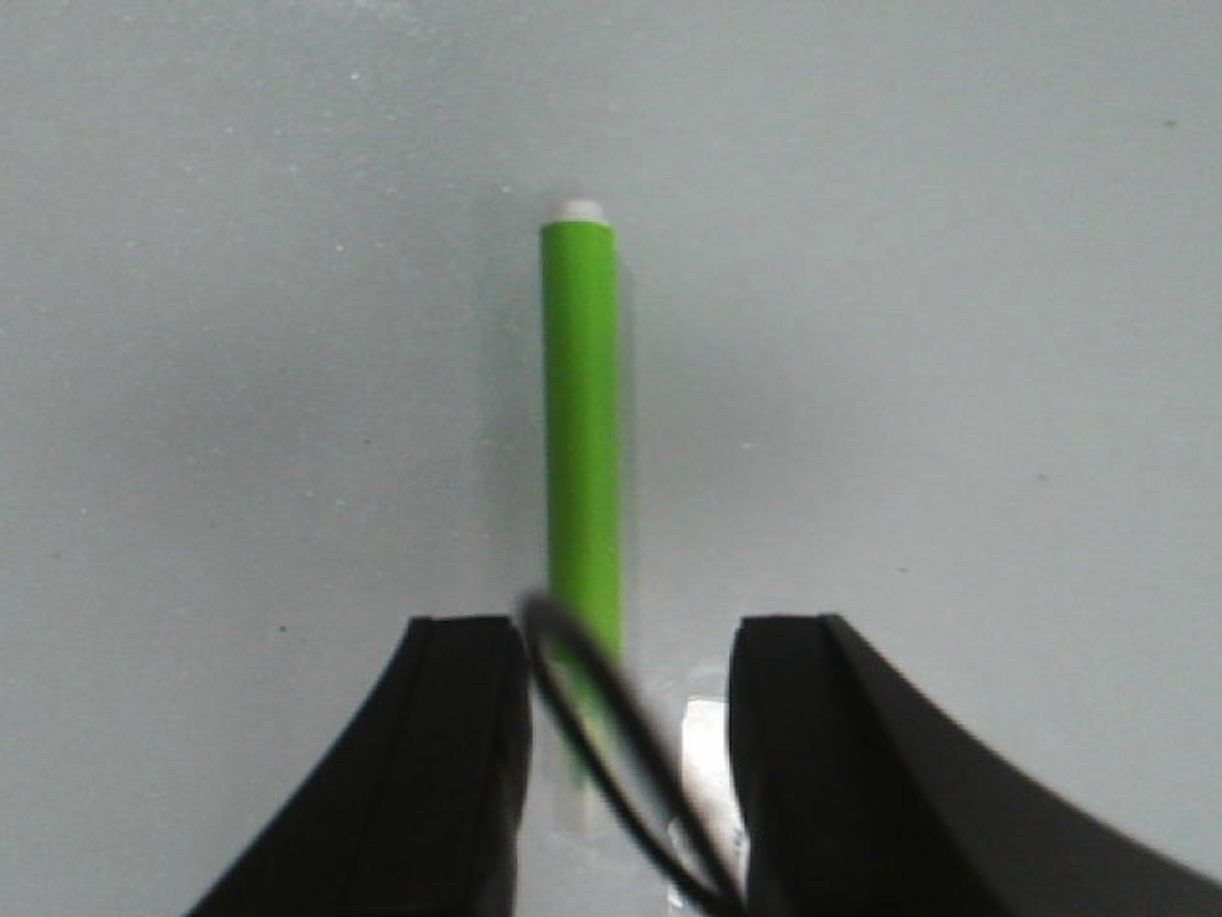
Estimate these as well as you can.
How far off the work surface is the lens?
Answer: The camera is at 209 millimeters.
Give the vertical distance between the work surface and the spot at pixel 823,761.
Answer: Its height is 123 millimeters.
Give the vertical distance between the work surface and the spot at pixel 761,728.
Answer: Its height is 118 millimeters.
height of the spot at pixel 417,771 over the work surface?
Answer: Its height is 126 millimeters.
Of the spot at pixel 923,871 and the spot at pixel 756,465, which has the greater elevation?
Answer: It's the spot at pixel 923,871.
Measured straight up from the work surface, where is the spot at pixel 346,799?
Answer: Its height is 129 millimeters.
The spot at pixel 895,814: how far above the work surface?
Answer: It's 130 millimeters up.
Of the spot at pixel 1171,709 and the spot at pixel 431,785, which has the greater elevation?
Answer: It's the spot at pixel 431,785.
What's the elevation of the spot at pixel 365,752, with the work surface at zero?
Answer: Its height is 123 millimeters.
